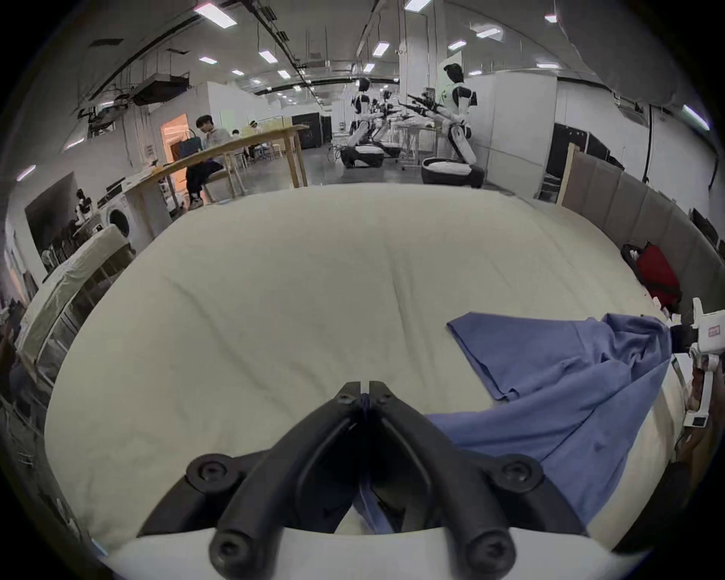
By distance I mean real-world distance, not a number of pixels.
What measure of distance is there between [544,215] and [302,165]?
6.720ft

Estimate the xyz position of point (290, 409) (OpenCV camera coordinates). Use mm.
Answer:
(-76, 125, 196)

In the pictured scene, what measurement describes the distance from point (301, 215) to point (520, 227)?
2.156 feet

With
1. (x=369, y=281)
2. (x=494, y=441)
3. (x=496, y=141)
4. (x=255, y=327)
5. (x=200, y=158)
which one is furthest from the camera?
(x=496, y=141)

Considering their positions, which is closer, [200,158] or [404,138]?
[200,158]

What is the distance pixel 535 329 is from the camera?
25.0cm

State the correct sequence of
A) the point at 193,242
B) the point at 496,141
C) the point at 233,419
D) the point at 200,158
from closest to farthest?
the point at 233,419 → the point at 193,242 → the point at 200,158 → the point at 496,141

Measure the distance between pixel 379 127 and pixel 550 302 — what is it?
4.768 meters

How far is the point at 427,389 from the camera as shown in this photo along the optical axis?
210mm

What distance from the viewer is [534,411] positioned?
0.162m

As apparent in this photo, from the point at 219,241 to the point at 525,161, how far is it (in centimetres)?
310.7

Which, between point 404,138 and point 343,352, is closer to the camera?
point 343,352

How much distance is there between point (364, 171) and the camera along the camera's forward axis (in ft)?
9.972

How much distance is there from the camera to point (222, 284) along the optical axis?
353mm

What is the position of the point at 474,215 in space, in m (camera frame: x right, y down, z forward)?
(0.335, -0.225, 0.563)

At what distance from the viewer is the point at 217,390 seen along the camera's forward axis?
0.670 ft

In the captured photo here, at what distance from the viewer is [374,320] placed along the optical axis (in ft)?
0.934

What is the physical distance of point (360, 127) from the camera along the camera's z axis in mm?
2738

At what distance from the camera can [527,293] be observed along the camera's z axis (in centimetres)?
31.4

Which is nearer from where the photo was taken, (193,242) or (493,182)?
(193,242)

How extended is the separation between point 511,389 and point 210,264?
0.589 m

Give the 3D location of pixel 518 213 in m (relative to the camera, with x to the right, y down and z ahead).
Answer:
(0.570, -0.284, 0.619)

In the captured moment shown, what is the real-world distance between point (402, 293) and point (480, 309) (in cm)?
12.2
